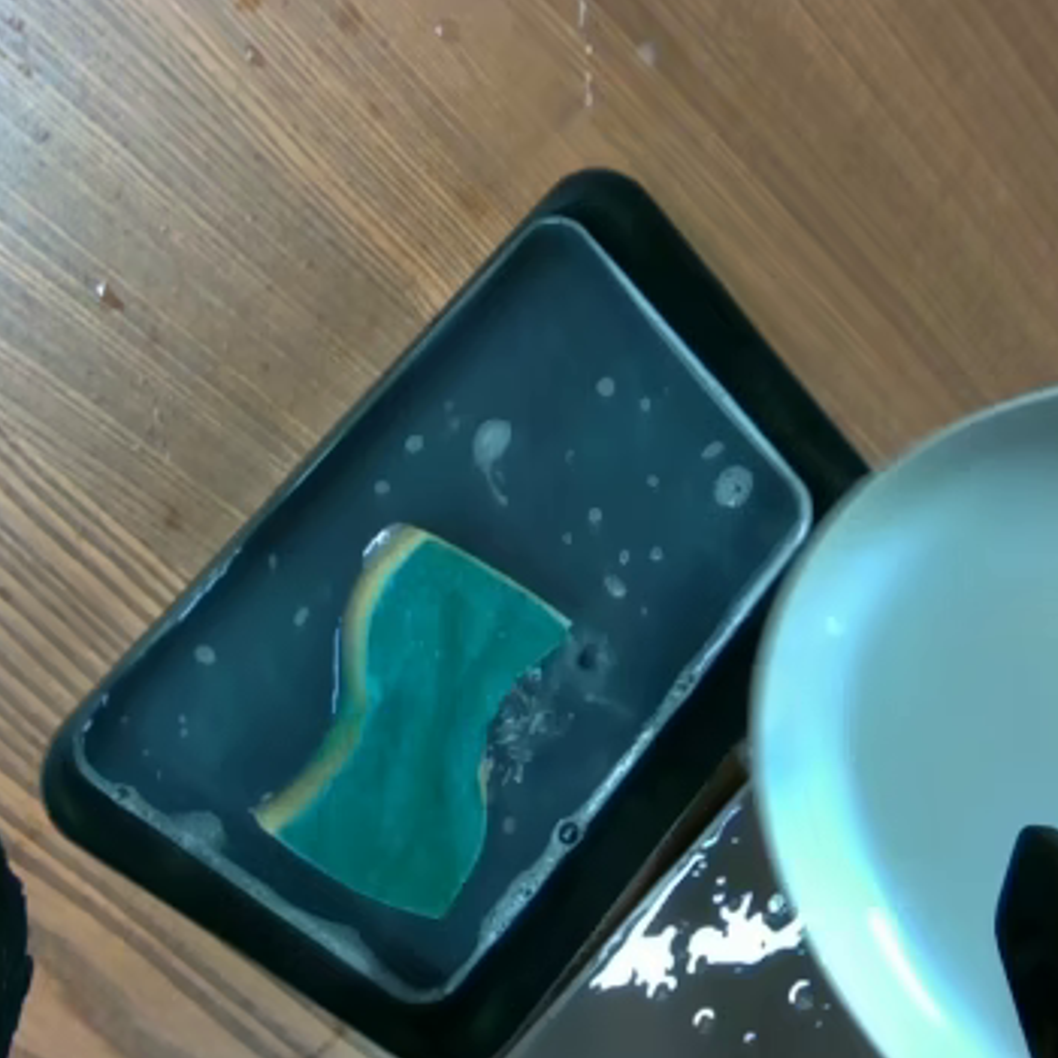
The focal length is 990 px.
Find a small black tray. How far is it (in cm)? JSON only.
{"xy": [149, 699], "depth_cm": 31.7}
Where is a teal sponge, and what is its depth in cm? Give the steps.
Position in the image: (421, 723)
Opposite edges: (345, 885), (483, 562)
Size in pixels = sqrt((483 - 345)**2 + (885 - 562)**2) = 351 px
Physical size ~ 12.4 cm
Depth = focal length * physical size / size in pixels = 990 * 12.4 / 351 = 35.0 cm
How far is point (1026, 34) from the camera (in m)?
0.44
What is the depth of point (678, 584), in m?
0.38
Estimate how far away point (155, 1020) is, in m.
0.33
